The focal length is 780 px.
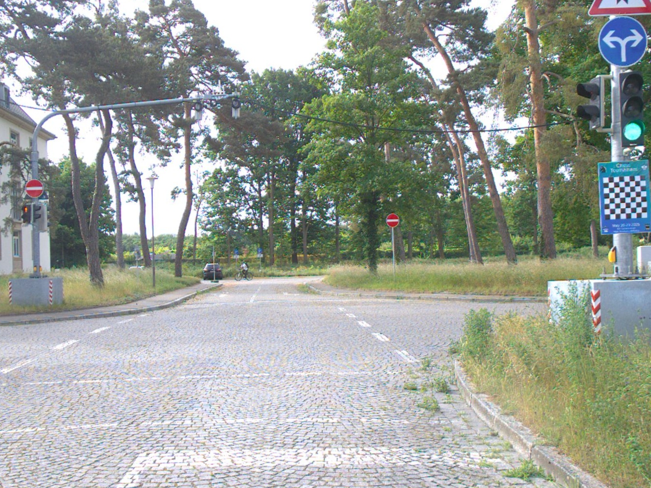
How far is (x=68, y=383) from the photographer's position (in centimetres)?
1024

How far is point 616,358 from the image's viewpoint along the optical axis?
636 centimetres

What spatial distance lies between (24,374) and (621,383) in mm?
8306

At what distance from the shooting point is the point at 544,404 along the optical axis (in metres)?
6.72

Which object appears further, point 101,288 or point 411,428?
point 101,288

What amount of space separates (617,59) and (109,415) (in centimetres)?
716

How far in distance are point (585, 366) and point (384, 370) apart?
4.25m

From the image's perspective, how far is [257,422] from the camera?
7501 millimetres

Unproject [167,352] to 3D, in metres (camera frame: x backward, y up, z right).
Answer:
(-13.08, -1.76, -2.68)

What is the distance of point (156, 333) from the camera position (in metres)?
17.0

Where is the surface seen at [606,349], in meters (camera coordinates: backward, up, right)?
(-7.80, -1.00, 2.78)

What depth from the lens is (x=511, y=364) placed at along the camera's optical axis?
8.11 meters

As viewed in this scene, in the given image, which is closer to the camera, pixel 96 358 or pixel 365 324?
pixel 96 358

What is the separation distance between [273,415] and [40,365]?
19.8ft

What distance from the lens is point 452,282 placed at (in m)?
32.2

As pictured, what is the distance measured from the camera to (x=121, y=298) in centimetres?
3057

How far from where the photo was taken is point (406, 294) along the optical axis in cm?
3213

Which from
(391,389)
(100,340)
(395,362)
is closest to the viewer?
(391,389)

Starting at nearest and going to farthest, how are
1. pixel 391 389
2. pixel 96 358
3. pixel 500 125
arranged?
pixel 391 389 → pixel 96 358 → pixel 500 125

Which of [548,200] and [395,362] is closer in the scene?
[395,362]

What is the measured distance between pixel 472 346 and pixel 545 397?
317cm

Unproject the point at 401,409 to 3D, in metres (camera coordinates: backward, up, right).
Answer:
(-8.06, -1.63, 0.78)

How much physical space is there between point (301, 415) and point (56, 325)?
47.5ft
